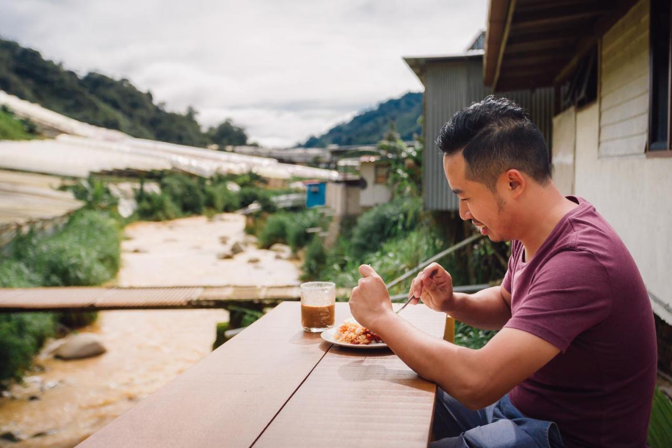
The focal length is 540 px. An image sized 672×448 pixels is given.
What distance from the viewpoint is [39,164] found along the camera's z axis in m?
12.0

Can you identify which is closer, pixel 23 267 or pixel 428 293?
pixel 428 293

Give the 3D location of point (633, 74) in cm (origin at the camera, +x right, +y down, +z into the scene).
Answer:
(208, -104, 373)

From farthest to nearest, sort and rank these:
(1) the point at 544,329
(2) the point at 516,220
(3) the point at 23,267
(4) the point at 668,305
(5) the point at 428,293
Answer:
(3) the point at 23,267 → (4) the point at 668,305 → (5) the point at 428,293 → (2) the point at 516,220 → (1) the point at 544,329

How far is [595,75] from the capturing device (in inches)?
197

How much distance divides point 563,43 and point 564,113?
3.40ft

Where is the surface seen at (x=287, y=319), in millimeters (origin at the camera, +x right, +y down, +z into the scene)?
(-213, 421, 2373)

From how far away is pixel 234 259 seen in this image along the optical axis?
48.1 feet

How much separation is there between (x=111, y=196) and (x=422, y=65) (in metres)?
11.3

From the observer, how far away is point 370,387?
154cm

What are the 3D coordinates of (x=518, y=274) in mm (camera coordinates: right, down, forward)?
(559, 156, 1641)

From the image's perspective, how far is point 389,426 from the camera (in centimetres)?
130

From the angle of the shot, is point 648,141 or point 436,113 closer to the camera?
point 648,141

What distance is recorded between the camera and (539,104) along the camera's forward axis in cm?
772

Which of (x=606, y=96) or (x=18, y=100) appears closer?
(x=606, y=96)

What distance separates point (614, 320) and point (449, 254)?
20.8ft

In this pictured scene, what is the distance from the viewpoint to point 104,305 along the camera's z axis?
4.79 metres

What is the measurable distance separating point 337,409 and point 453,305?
86 cm

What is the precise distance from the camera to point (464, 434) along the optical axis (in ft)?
4.80

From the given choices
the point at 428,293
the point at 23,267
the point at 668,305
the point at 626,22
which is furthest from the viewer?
the point at 23,267

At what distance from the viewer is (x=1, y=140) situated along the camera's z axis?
1390cm

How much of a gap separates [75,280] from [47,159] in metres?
4.90

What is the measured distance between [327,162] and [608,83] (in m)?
18.8
